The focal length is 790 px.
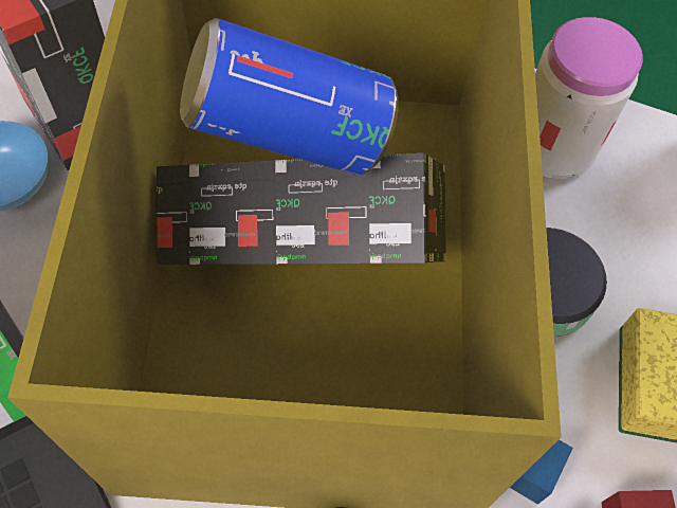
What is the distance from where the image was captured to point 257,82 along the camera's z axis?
1.481 feet

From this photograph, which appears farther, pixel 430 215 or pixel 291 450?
pixel 430 215

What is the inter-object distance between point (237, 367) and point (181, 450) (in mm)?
174

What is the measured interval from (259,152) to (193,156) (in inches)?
2.31

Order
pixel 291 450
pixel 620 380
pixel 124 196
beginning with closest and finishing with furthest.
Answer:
pixel 291 450 < pixel 124 196 < pixel 620 380

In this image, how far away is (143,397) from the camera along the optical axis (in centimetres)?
37.5

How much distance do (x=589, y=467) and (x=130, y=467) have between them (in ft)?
1.083

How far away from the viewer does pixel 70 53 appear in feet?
1.953

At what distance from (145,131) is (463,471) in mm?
316

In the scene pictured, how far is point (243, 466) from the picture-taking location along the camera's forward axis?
46.3 cm

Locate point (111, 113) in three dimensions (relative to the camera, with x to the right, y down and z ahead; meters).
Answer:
(-0.137, -0.084, 0.478)

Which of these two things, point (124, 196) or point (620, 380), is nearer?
point (124, 196)

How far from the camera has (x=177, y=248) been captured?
1.904 ft

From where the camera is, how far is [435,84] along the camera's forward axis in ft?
2.352

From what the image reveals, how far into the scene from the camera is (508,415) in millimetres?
451

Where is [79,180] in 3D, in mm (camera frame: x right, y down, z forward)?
(-140, -40, 431)

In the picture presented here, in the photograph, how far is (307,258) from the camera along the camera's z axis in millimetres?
548

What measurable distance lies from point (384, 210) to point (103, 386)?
214 mm

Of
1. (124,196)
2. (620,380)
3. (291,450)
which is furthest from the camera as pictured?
(620,380)

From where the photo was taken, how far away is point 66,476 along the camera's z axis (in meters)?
0.559

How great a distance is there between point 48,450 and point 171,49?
0.316 m

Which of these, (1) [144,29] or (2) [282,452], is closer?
(2) [282,452]

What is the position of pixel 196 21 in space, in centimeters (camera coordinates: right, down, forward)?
(-11.9, -19.5, 66.7)
